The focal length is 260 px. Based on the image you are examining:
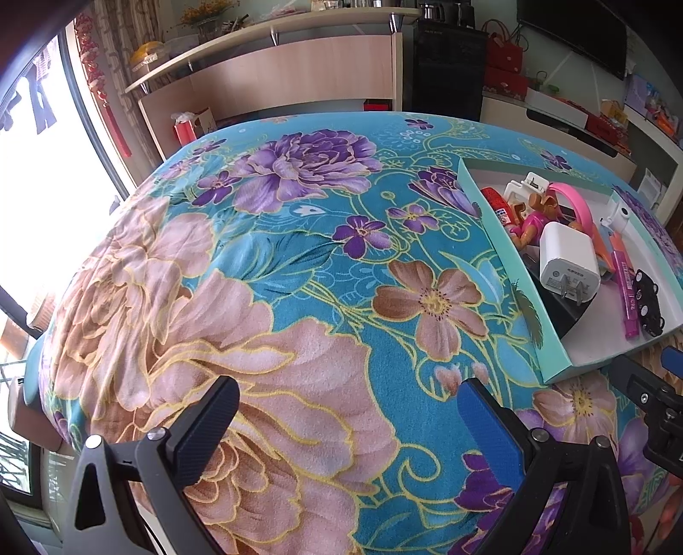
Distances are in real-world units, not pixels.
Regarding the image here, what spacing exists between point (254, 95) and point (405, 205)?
1541mm

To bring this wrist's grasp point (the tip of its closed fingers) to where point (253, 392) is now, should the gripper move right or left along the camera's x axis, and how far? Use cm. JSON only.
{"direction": "left", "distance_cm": 5.5}

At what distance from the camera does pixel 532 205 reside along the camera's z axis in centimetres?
14.8

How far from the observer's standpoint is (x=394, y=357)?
0.147 meters

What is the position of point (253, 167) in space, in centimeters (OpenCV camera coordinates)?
(-12.0, -17.3, 29.3)

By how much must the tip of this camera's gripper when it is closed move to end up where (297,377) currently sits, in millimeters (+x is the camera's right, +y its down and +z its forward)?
(-28, 9, 14)

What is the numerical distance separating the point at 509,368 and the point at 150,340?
0.845ft

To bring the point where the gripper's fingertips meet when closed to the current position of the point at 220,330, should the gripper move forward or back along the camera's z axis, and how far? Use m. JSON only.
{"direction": "forward", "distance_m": 0.035}

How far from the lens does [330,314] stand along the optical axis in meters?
0.165

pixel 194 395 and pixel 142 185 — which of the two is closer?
pixel 194 395

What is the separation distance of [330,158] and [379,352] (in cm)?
25.3

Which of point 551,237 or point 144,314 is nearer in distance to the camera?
point 551,237

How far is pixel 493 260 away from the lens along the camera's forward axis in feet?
0.605

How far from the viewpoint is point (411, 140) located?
0.996 ft

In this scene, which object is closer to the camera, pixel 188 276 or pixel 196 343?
pixel 196 343

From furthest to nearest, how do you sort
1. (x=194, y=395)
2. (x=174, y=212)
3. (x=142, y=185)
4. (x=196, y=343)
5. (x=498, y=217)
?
(x=142, y=185), (x=174, y=212), (x=498, y=217), (x=196, y=343), (x=194, y=395)

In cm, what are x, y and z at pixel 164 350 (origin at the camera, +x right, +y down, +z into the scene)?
(-13.7, 3.7, 16.0)

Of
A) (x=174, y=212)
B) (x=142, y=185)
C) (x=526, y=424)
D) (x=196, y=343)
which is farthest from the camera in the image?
(x=142, y=185)

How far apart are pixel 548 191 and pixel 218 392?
286mm

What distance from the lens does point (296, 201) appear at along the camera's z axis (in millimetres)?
240

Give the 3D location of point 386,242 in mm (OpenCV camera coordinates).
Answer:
(31, -46, 198)

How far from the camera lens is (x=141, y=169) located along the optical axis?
0.990 metres

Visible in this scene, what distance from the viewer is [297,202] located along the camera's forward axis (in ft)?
0.783

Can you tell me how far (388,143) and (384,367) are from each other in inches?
11.67

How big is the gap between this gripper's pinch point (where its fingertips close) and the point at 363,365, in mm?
19

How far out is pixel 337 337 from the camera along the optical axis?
0.156 metres

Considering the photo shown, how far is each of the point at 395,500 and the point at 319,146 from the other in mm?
382
